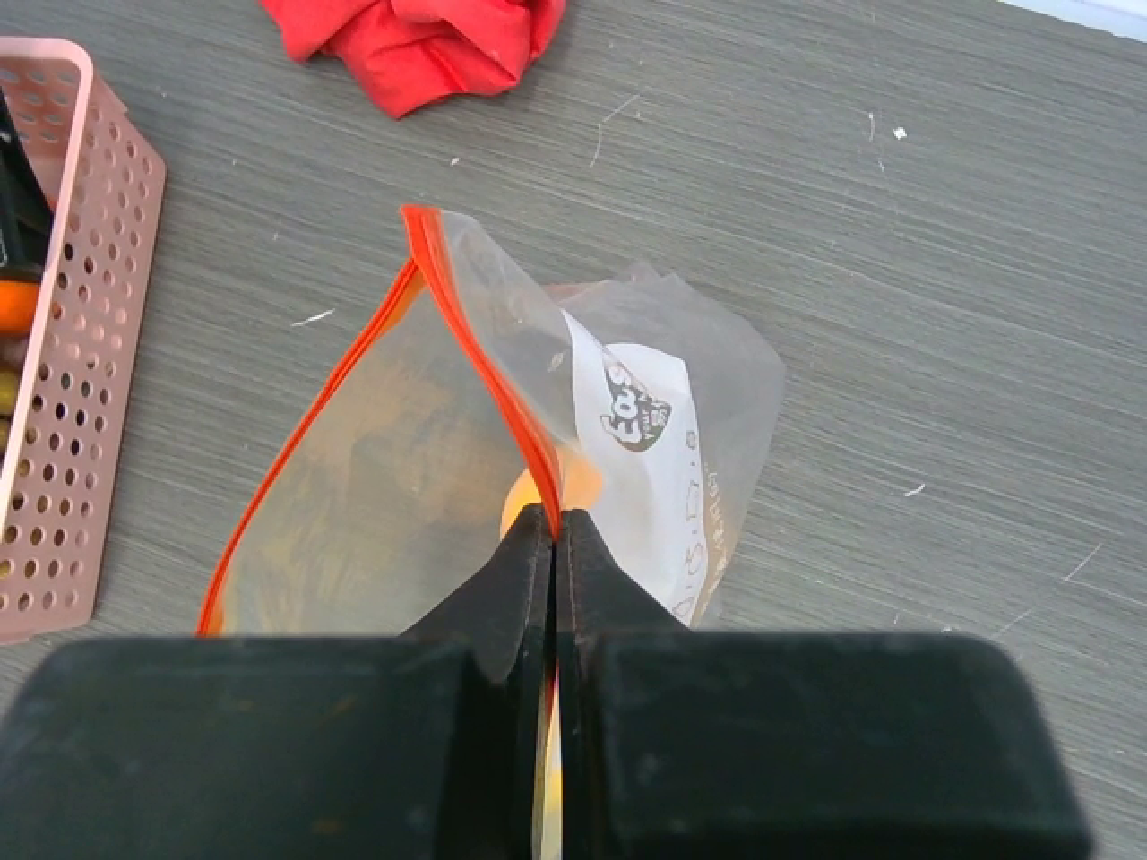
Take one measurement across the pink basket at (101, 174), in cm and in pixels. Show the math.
Physical span ≈ 28.3 cm
Edges: (83, 51), (83, 622)
Span in the image = 622 − 51 = 571 px
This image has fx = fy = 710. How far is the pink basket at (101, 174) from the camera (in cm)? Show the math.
Depth = focal length × physical span ÷ span in the image = 710 × 28.3 ÷ 571 = 35.2 cm
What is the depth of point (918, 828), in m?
0.029
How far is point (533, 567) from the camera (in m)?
0.107
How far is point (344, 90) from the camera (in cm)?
42.2
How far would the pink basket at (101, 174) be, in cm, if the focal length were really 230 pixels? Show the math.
Depth = focal length × physical span ÷ span in the image = 230 × 28.3 ÷ 571 = 11.4 cm
